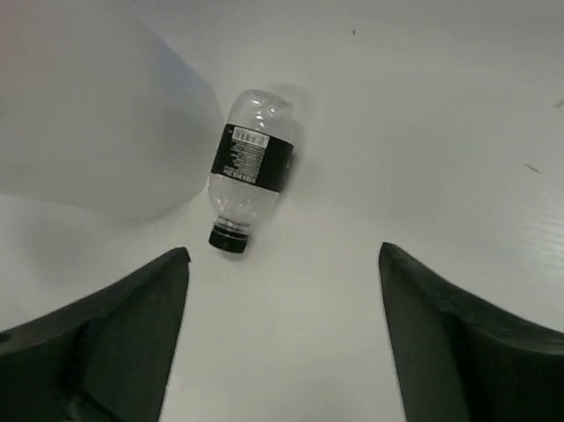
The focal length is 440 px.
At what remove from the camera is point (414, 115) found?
1.178 ft

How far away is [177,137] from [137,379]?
12.04 inches

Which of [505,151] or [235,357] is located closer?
[505,151]

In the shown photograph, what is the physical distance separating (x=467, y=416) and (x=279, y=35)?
0.442m

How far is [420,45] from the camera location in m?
0.374

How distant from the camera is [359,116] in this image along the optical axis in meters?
0.384

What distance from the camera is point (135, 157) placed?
1.182 ft

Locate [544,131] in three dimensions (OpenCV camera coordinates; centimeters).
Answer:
(18.9, -5.8, 30.7)

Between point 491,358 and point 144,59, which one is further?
point 144,59

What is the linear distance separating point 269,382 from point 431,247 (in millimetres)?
167

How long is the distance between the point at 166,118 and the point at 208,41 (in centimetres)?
18.2

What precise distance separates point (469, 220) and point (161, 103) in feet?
0.842

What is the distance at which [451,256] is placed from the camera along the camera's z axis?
0.316m

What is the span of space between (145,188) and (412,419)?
0.334 m

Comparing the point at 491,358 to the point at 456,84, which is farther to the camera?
the point at 456,84

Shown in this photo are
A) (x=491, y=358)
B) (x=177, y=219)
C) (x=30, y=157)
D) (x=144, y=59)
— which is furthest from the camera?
(x=177, y=219)

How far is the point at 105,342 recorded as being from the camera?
87 millimetres

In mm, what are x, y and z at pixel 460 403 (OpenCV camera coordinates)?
(31, 33, 75)

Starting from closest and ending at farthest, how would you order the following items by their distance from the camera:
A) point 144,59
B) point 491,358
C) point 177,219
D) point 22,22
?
point 491,358 < point 22,22 < point 144,59 < point 177,219

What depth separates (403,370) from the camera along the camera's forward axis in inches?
4.64

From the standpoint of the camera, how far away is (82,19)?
0.936 ft

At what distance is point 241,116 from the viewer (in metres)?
0.367

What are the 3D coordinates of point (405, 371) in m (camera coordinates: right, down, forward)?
(0.032, 0.042, 0.115)
